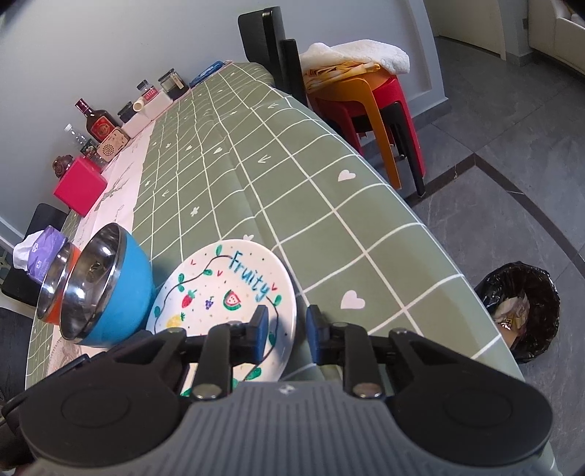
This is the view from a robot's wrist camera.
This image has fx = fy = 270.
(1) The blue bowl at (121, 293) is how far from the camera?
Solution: Close to 19.2 cm.
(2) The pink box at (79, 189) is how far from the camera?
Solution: Close to 55.6 cm.
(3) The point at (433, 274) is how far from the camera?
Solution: Close to 14.6 cm.
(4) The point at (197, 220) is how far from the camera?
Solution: Close to 28.6 cm.
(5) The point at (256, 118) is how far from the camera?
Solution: Close to 34.7 cm.
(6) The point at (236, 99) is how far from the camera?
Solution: Close to 44.3 cm.
